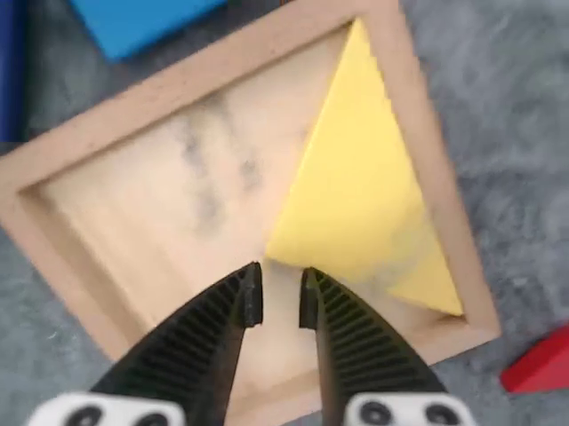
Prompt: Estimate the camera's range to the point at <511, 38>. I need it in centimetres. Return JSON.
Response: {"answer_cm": 11.2}

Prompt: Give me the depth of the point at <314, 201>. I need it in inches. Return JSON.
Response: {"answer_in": 4.9}

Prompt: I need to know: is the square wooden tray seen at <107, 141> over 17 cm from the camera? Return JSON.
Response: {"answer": false}

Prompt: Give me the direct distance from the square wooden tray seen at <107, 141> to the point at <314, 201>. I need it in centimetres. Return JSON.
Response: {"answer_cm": 6.1}

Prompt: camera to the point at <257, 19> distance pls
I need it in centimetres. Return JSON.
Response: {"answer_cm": 10.9}

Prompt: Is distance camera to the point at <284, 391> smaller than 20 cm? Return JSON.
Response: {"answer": true}

